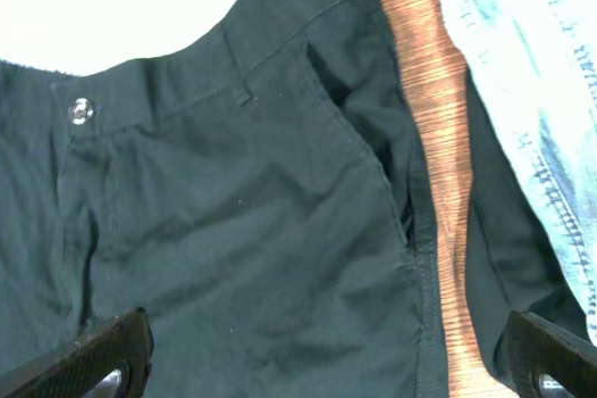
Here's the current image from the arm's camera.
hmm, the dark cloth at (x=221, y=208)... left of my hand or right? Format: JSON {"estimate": "left"}
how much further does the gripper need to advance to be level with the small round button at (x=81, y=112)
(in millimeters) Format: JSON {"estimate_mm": 179}
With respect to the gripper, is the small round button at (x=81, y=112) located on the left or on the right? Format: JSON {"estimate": "left"}
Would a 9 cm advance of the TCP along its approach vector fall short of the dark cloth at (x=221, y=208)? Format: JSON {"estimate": true}
